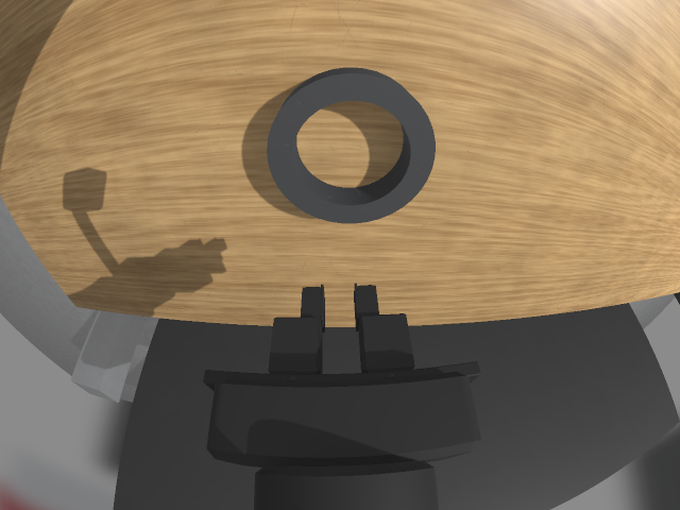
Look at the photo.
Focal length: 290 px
Operator: Exercise: find the lateral displacement from the fingertips to point (572,61).
A) right: 0.18 m B) left: 0.18 m
Robot: A)
Operator: How far must the fingertips go to be at the roll of tape at (355,198)?
A) 0.10 m B) 0.19 m C) 0.36 m
Robot: A)
Operator: Tell me the gap between the fingertips and point (453,295).
A) 0.23 m B) 0.35 m
Robot: A)
Operator: On which side, left or right, of the fingers is point (156,48)?
A) right B) left
Robot: B)
Operator: Would the hand remain short of point (156,48) following a 0.05 m forward move along its axis?
A) No B) Yes
Robot: B)
Operator: How far ahead of the fingertips, along the gripper's axis, is point (572,61)?
A) 0.22 m B) 0.87 m C) 0.11 m D) 0.44 m
Robot: C)
